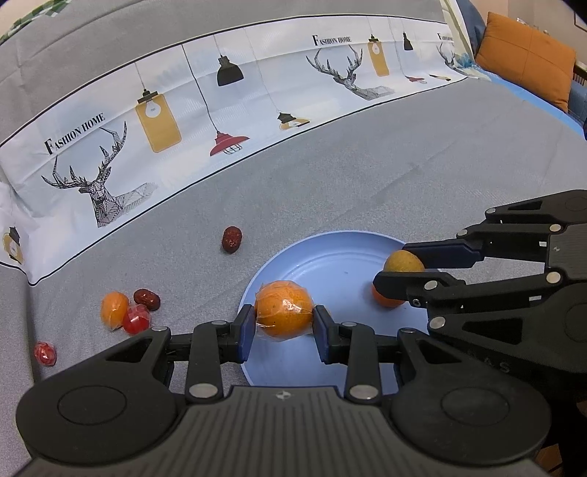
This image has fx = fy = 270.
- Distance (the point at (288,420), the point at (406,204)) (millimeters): 337
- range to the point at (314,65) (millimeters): 552
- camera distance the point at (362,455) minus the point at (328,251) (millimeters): -248
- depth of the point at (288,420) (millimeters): 49
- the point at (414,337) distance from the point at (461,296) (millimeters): 35
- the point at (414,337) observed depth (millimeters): 88
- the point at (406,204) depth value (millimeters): 332
